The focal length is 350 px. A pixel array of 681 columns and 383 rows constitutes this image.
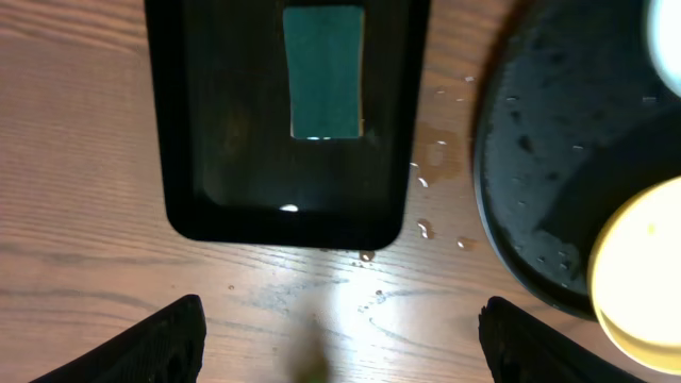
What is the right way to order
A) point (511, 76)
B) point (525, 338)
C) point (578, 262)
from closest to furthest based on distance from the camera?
point (525, 338) → point (511, 76) → point (578, 262)

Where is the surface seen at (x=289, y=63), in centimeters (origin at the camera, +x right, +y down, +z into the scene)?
(-3.8, -9.2, 24.9)

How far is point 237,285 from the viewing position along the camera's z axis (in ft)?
1.121

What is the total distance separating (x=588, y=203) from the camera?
1.016 feet

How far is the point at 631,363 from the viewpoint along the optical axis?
0.376 metres

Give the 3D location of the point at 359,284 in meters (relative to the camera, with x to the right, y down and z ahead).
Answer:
(0.016, 0.092, 0.340)

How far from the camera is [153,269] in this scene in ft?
1.107

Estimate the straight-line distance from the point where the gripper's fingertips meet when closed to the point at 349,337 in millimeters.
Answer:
291

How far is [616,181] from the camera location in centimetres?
30.3

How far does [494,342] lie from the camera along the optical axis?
9.2 cm

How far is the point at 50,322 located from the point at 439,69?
0.458 meters

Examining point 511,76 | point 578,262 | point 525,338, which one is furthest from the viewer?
point 578,262

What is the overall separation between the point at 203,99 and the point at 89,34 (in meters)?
0.100

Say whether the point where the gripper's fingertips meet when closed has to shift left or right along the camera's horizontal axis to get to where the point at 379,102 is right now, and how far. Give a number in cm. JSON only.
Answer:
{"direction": "right", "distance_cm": 3.1}

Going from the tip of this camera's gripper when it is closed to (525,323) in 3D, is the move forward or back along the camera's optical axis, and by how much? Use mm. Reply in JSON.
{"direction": "back", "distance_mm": 18}

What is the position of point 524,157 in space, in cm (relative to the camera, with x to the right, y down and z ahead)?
(15.6, -2.9, 29.5)

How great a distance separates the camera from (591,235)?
1.050ft

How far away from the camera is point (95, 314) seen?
354mm

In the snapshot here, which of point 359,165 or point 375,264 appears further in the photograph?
point 375,264

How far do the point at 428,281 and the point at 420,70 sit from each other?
0.197 meters

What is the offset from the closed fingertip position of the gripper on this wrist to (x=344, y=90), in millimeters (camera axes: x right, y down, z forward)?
(2, -108, 159)

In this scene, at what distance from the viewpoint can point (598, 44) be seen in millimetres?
266

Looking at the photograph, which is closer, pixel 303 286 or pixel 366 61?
pixel 366 61

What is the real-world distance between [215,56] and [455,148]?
21.2cm

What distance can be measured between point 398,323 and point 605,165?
241 millimetres

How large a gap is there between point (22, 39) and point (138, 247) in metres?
0.193
